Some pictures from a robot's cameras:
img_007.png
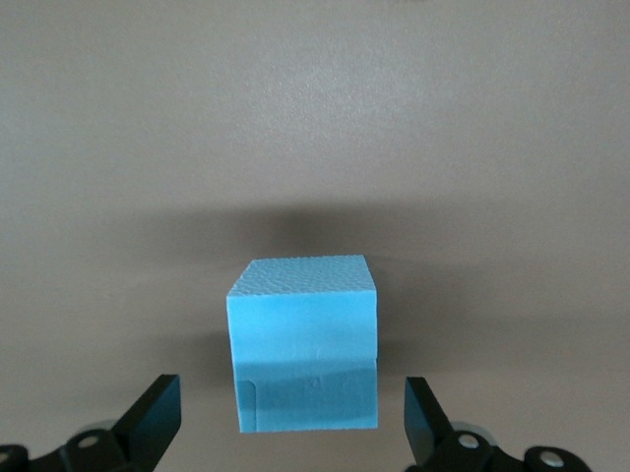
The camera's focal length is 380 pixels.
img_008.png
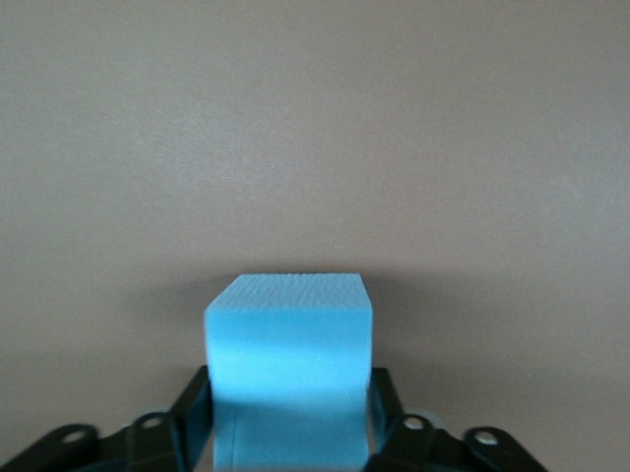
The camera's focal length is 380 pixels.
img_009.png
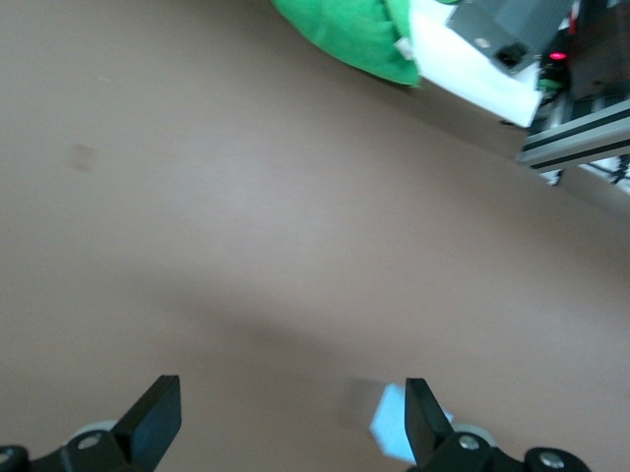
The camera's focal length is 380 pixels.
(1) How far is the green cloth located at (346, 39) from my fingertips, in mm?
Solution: About 379 millimetres
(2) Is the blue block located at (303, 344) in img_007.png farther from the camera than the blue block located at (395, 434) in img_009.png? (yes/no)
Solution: No
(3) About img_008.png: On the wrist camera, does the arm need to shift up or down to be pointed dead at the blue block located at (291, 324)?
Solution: Up
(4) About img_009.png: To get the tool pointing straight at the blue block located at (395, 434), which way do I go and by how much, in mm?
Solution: Right 109 millimetres, down 214 millimetres
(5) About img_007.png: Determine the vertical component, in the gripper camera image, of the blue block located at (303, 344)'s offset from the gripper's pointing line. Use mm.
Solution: Up 24 millimetres
